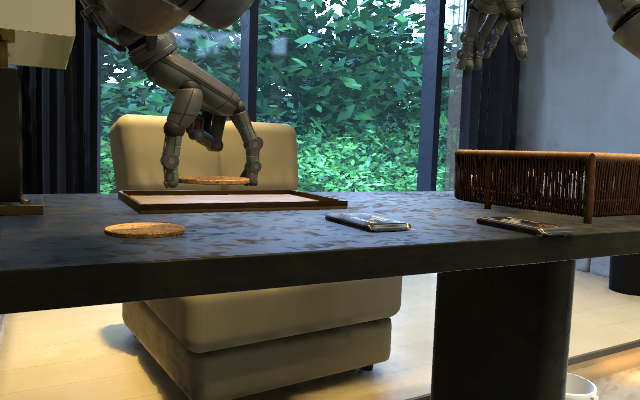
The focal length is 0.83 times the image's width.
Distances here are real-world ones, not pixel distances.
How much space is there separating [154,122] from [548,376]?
1.626 m

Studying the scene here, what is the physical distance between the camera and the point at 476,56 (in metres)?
0.994

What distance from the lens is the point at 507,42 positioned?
17.241 ft

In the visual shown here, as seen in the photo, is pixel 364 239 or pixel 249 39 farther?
pixel 249 39

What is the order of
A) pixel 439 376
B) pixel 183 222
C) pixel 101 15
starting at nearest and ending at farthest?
pixel 101 15
pixel 183 222
pixel 439 376

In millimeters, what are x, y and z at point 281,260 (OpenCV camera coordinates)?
(-42, 67, 589)

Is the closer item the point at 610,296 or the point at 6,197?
the point at 6,197

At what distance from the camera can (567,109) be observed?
16.225ft

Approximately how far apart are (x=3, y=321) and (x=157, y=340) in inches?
32.50

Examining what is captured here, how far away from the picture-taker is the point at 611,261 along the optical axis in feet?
10.539

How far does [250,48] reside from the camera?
4.193 meters

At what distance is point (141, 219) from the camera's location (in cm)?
81.6

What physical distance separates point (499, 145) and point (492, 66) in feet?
2.553

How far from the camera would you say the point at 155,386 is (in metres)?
1.738

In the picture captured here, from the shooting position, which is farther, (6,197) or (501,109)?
(501,109)

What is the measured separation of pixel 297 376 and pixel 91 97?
2.778 m

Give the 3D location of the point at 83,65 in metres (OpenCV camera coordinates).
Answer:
(-1.577, -0.897, 3.560)

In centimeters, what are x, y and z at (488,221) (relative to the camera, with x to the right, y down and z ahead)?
(27.1, 3.5, 85.8)

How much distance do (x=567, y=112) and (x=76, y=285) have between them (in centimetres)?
519.0

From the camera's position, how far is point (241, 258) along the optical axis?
0.568m

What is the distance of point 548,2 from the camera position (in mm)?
5116

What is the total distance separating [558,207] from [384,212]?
12.63 inches

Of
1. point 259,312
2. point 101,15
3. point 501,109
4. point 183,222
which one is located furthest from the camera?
point 501,109
